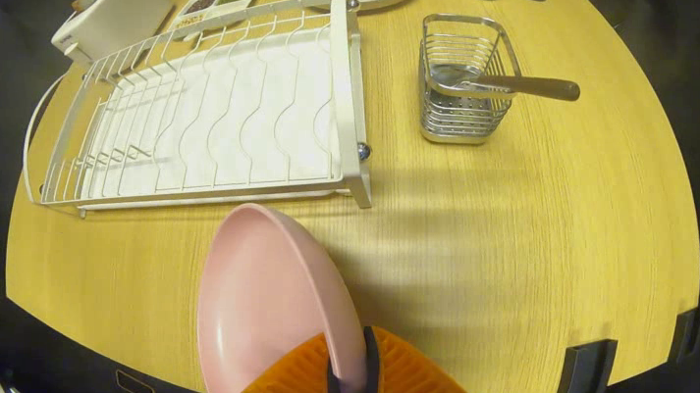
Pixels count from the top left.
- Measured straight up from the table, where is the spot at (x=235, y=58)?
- 0.02 m.
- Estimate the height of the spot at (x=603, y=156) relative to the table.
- 0.00 m.
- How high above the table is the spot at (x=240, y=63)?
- 0.02 m.
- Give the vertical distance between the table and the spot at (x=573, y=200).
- 0.00 m.
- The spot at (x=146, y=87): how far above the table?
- 0.02 m.
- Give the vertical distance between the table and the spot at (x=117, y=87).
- 0.03 m.
